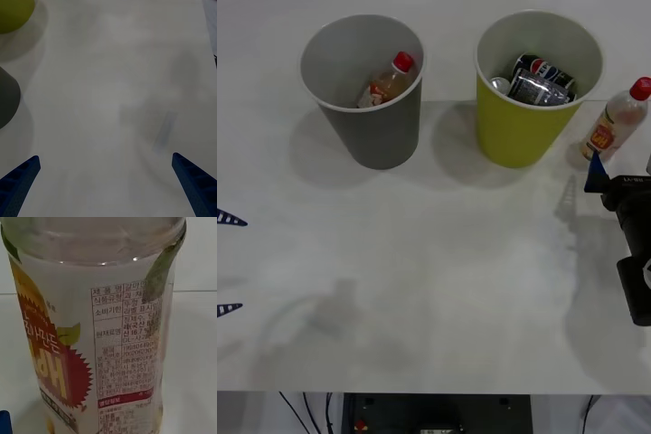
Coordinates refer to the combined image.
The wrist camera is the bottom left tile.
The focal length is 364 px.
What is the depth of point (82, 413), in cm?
16.1
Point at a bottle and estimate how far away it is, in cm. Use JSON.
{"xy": [91, 268], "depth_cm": 11.1}
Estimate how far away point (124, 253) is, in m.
0.111
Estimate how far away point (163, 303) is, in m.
0.137
